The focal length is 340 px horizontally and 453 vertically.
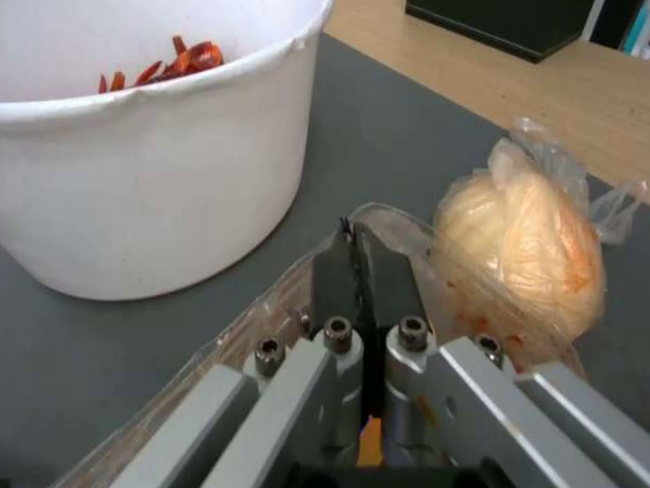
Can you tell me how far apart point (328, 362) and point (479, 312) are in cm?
9.9

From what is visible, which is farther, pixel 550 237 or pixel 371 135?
pixel 371 135

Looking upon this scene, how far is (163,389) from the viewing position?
0.155 metres

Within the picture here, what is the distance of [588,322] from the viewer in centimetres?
15.0

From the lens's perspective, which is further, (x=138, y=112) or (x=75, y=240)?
(x=75, y=240)

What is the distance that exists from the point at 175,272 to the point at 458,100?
11.46 inches

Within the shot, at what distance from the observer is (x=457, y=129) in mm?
297

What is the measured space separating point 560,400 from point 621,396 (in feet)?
0.401

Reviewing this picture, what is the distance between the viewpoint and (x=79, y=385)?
160 mm

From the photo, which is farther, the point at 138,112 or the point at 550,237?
the point at 550,237

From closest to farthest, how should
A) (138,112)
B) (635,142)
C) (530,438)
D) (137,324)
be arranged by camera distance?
(530,438) → (138,112) → (137,324) → (635,142)

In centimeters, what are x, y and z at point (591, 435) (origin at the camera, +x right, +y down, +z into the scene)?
(5.0, 2.7, 6.4)

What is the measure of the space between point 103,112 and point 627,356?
0.241m

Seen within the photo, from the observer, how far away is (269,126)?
0.171m

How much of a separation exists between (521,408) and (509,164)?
0.418ft

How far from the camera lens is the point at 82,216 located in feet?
0.471

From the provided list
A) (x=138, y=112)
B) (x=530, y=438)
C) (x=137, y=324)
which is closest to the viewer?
(x=530, y=438)

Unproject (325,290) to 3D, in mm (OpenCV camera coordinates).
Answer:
(0, 11, 111)

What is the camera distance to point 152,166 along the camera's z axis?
0.140 metres

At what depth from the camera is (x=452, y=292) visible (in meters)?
0.159

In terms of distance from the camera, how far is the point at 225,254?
0.194m

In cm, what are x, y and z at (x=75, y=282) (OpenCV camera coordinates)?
(-12.7, 1.5, 17.0)

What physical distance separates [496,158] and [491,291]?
0.058 m
